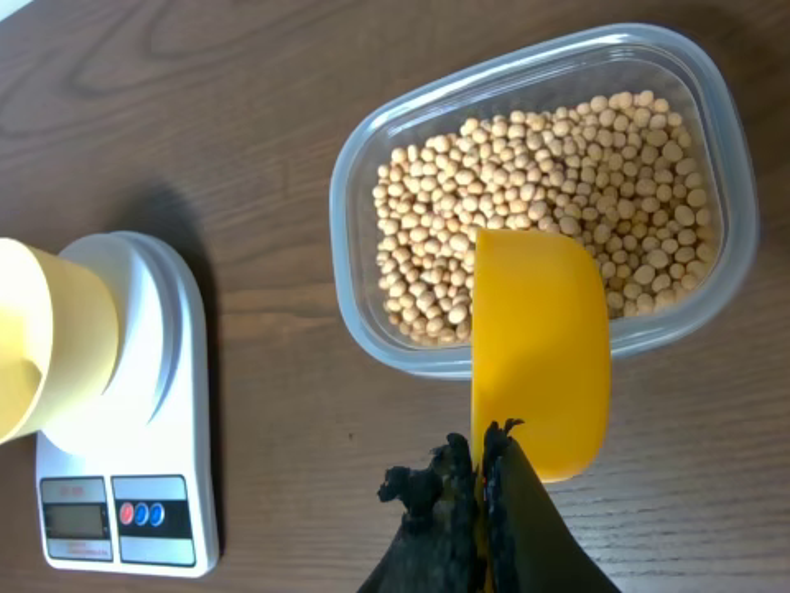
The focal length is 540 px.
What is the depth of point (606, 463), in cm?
24.6
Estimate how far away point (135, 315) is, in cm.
32.3
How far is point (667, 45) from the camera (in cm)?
18.9
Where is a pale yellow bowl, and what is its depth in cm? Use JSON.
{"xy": [30, 326], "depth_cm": 35.2}
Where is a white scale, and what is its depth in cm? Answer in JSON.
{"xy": [125, 499], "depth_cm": 33.5}
